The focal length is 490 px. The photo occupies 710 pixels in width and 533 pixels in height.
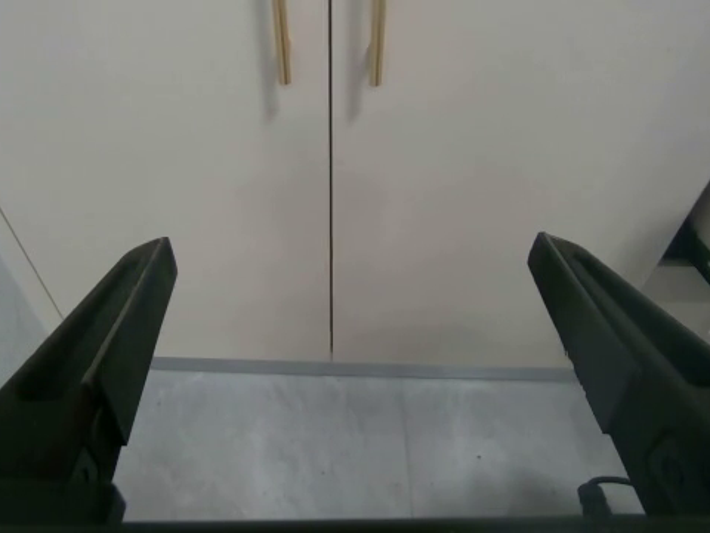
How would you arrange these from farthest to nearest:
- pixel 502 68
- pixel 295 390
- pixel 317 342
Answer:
1. pixel 295 390
2. pixel 317 342
3. pixel 502 68

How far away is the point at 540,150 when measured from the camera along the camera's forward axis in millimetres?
539

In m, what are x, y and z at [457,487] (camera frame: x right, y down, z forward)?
(0.160, 0.348, 0.771)

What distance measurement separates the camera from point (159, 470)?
2.469 feet

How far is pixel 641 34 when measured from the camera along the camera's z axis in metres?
0.459

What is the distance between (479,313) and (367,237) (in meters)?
0.221

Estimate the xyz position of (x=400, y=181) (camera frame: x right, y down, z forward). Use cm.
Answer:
(5.0, -9.6, 56.1)

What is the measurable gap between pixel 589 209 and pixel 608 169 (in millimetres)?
54

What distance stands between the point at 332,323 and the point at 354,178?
0.260 metres

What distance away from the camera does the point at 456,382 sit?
3.034 ft

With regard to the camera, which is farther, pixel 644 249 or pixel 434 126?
pixel 644 249

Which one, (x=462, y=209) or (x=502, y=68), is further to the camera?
(x=462, y=209)

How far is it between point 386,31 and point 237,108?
0.538 ft

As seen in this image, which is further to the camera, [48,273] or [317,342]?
[317,342]

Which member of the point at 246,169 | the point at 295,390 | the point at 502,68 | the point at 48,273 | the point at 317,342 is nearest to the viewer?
the point at 502,68

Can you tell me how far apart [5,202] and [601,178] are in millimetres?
695

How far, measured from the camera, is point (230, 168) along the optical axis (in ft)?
1.768

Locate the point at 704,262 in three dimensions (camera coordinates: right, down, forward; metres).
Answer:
(0.413, -0.004, 0.605)

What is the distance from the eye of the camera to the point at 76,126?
1.623ft

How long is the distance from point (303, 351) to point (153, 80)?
46.2 centimetres

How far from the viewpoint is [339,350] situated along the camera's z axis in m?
0.779

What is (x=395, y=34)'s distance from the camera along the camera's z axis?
0.449 meters

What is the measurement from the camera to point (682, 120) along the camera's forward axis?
0.520 meters
